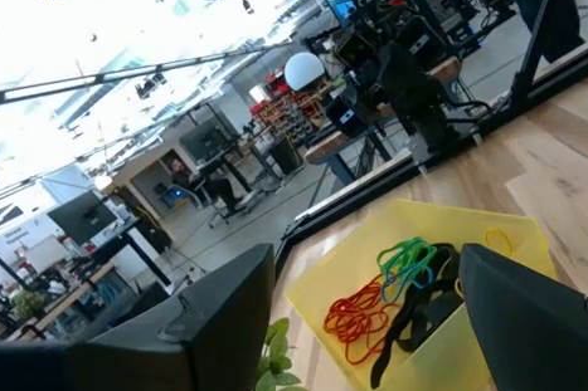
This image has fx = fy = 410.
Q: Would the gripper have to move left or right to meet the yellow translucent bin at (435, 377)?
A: right
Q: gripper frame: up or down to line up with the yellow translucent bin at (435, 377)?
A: down
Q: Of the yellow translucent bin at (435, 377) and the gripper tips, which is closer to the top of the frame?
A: the gripper tips
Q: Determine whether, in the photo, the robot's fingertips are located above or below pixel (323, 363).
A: above
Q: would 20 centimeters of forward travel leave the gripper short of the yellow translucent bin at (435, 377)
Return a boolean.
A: false
